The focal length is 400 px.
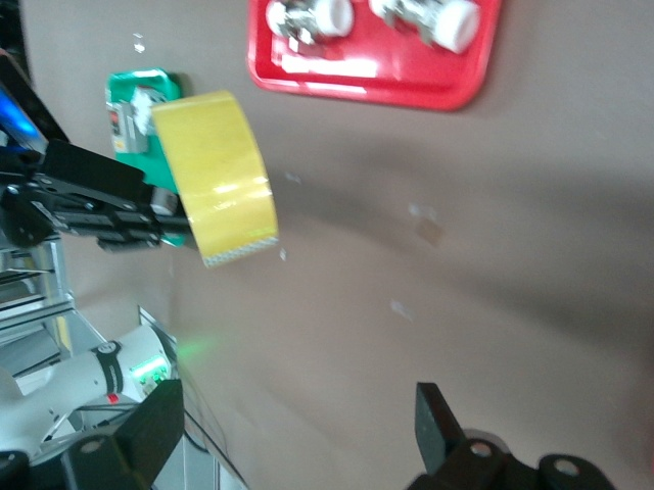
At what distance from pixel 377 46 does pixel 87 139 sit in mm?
935

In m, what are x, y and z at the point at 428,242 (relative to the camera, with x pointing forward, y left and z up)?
(0.459, -0.115, 0.005)

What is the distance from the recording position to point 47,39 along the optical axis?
1084 mm

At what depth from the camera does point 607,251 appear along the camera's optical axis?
1.135ft

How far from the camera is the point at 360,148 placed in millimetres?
492

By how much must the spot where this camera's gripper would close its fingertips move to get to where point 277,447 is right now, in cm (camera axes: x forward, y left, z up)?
(60.9, 9.2, -33.6)

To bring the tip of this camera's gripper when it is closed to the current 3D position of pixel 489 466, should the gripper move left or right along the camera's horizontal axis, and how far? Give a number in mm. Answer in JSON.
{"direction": "right", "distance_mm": 51}

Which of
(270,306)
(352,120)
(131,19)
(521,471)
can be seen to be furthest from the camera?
(131,19)

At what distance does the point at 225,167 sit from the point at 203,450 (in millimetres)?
944

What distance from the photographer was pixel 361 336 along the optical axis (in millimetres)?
561

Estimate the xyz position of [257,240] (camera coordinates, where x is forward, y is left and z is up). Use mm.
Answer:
(340, 62, 5)

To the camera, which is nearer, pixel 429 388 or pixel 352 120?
pixel 429 388

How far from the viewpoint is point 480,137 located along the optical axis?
39.5 centimetres

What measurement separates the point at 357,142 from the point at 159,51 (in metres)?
0.491

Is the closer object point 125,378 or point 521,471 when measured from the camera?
point 521,471

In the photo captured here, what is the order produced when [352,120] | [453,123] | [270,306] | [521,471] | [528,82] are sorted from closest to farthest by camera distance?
[521,471] → [528,82] → [453,123] → [352,120] → [270,306]

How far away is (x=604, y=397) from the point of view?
373 mm

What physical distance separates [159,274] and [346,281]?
581 millimetres

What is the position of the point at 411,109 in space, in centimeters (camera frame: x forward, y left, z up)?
(43.6, -9.0, 15.1)

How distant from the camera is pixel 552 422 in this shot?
0.410 m

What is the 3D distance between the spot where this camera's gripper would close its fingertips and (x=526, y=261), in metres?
0.312

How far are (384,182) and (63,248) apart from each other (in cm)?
139.9

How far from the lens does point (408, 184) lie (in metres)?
0.459

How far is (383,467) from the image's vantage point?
59.0cm

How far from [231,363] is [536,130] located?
27.36 inches

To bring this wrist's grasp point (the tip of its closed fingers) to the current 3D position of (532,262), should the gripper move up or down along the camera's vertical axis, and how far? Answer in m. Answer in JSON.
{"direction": "up", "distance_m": 0.044}

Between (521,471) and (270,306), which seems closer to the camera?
(521,471)
